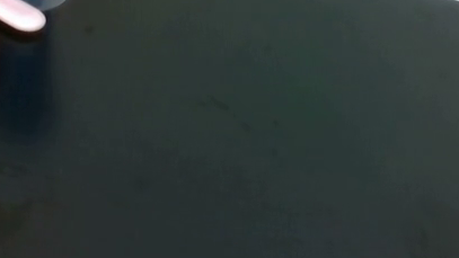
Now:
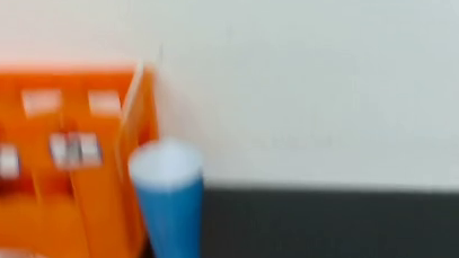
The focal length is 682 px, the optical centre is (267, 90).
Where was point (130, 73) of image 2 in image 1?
out of view
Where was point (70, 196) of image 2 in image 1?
out of view
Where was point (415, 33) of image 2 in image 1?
out of view
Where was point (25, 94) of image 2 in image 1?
out of view
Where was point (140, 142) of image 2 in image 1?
out of view
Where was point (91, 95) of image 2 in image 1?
out of view
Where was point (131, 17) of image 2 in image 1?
out of view
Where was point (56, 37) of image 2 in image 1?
out of view
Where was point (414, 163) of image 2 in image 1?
out of view
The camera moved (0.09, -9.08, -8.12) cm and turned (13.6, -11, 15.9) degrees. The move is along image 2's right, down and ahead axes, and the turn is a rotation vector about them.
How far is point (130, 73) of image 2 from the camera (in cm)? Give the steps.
Match in image 1: out of view, so can't triangulate
Depth ≈ 65.0 cm
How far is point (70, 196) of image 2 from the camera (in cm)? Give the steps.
Match in image 1: out of view, so can't triangulate
Depth ≈ 56.2 cm
